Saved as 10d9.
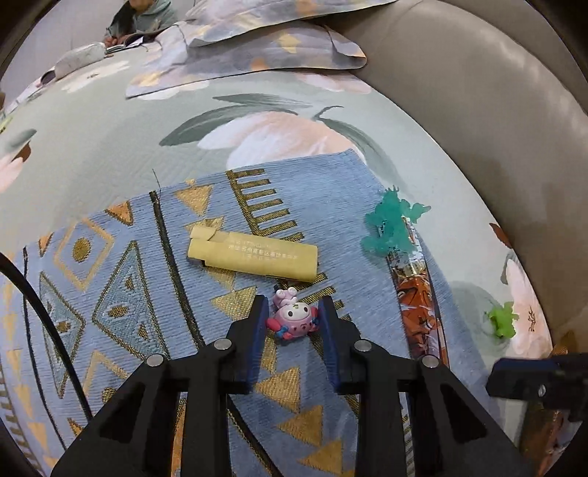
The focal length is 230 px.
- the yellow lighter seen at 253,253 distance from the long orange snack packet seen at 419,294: 0.112 m.
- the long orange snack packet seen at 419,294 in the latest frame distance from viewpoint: 0.134 m.
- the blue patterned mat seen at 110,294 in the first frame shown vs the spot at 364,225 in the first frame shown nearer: The blue patterned mat seen at 110,294 in the first frame shown.
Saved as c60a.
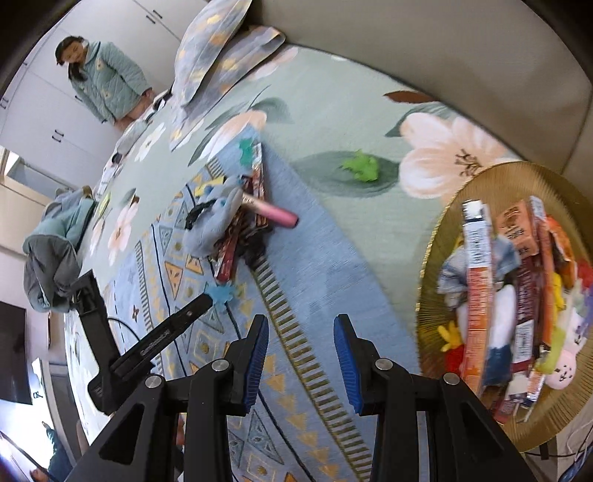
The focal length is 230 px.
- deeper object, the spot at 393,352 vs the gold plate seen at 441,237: The spot at 393,352.
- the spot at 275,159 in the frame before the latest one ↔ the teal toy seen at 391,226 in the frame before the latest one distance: 0.112 m.
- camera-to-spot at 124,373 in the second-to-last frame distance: 0.080 m.
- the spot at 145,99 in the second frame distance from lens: 0.882 m.
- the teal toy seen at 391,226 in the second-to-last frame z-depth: 0.149 m.
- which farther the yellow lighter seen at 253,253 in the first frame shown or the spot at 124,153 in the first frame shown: The spot at 124,153 in the first frame shown.
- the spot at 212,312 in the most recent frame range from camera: 0.302 m.
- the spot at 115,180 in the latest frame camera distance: 0.719 m.
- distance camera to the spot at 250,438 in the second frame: 0.227 m.
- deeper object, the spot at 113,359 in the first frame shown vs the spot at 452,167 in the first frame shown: The spot at 452,167 in the first frame shown.
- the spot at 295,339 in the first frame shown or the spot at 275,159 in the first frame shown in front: The spot at 295,339 in the first frame shown.
